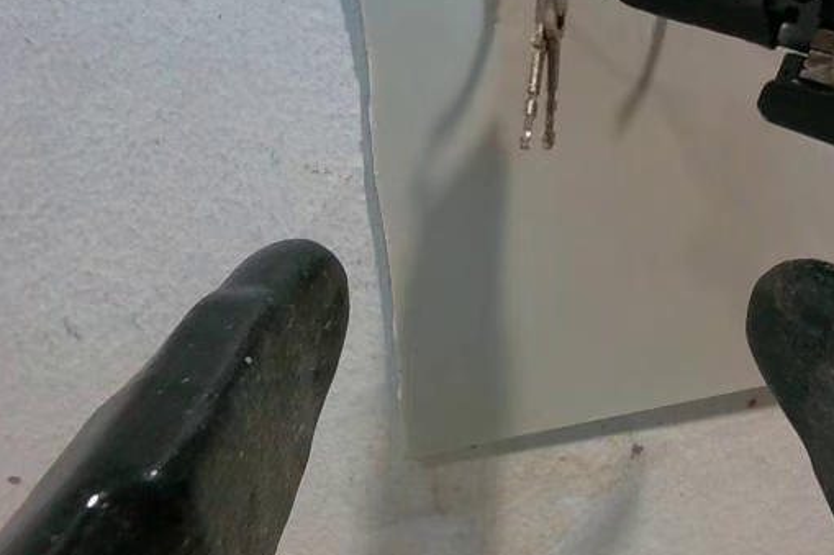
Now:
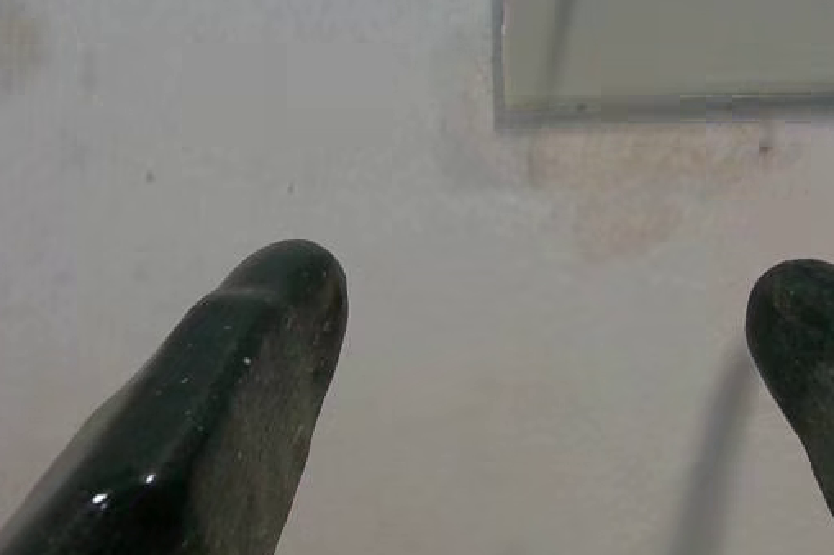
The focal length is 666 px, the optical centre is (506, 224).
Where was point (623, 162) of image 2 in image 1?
[516, 480]
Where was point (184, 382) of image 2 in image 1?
on the gripper
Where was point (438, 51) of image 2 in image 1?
[343, 415]
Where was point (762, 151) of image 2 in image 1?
[635, 450]
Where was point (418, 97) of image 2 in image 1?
[328, 454]
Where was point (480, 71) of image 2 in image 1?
[383, 425]
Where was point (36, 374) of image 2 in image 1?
out of view
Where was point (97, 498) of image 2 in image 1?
on the gripper
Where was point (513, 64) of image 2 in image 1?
[411, 416]
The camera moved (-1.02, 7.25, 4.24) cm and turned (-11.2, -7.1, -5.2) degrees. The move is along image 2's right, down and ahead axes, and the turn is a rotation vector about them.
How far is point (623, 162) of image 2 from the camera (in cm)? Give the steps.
Same point in image 1: (516, 480)
Lens distortion: small
Corrected for the turn = (516, 480) rotated by (11.2, 7.1, 5.2) degrees = (580, 344)
Disparity in y = 344 − 162 = 182 px
Pixels from centre = 344 − 224 = 120 px
Depth = (focal length × move down − pixels from centre × move ahead) ÷ disparity = (666 × 7.25 − 120 × 4.24) ÷ 182 = (4828.5 − 508.8) ÷ 182 = 4319.7 ÷ 182 = 23.7 cm
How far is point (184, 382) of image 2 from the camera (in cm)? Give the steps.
Same point in image 1: it moves with the camera, so can't triangulate
Estimated depth ≈ 6.3 cm
